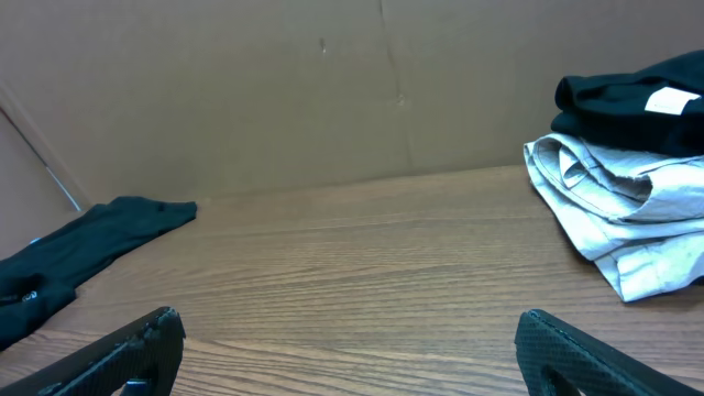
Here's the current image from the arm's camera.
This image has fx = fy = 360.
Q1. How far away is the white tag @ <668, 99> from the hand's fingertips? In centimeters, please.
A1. The gap from the gripper tips to the white tag @ <668, 99> is around 35.6 centimeters.

